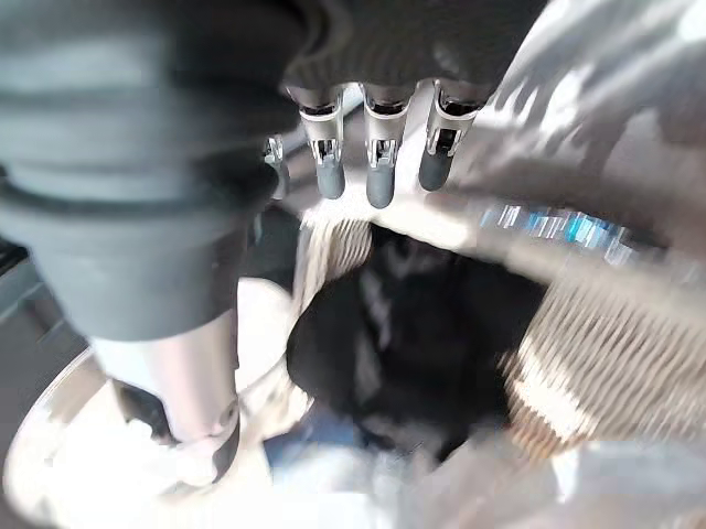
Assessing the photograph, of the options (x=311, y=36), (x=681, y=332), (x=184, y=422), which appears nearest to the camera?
(x=311, y=36)

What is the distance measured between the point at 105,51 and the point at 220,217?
27 mm

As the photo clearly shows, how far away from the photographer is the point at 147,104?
1.87 inches

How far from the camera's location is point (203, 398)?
93 millimetres

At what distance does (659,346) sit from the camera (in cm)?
27.7

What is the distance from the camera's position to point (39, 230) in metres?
0.056

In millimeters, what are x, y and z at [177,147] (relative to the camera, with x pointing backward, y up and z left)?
(-53, 20, 24)

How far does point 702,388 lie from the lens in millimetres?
266

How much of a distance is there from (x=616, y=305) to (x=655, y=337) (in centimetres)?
3.6

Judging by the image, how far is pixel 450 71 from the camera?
76 mm

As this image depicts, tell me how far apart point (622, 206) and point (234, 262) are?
1.180 ft

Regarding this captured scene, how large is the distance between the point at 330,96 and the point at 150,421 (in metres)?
0.118

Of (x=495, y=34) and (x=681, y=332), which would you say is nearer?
(x=495, y=34)

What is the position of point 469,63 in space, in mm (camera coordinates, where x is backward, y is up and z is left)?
(-74, 46, -28)

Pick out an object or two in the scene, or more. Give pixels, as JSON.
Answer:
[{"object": "wicker basket", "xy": [585, 376]}, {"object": "black garment", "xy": [408, 341]}]

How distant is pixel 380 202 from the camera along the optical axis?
19.0 centimetres

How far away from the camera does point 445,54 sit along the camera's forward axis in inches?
2.80

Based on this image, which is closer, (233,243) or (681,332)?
(233,243)
